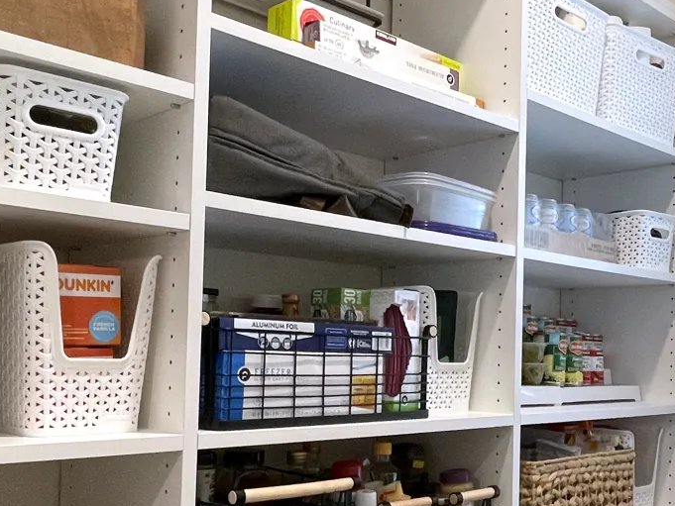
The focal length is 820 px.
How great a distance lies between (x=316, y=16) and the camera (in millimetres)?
1311

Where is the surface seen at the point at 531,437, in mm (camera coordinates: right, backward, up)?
(455, -1830, -428)

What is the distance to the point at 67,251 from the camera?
1.29 meters

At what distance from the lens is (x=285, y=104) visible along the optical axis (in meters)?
1.48

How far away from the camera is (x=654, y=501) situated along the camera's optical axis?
6.14 ft

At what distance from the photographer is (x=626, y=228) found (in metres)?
1.84

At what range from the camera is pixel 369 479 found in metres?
1.38

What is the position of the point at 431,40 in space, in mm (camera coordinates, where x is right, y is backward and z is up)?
(205, -1729, 437)

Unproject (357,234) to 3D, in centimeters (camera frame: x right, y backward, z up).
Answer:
(4, -128, 3)

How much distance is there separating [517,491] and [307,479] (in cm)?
42

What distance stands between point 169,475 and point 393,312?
466 mm

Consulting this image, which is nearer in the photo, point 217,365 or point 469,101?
point 217,365

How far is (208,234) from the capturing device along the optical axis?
1.40 metres

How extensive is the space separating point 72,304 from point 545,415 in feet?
3.02

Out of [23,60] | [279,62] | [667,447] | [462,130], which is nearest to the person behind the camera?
[23,60]

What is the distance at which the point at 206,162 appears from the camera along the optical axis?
3.78ft

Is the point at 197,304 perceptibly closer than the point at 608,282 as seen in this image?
Yes

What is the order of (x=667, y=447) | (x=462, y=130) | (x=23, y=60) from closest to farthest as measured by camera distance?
(x=23, y=60)
(x=462, y=130)
(x=667, y=447)

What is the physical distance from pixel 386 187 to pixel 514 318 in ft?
1.10

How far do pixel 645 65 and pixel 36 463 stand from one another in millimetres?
1485

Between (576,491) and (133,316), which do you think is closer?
(133,316)

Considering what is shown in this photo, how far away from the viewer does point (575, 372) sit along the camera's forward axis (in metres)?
1.73

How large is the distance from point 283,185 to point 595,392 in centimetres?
90
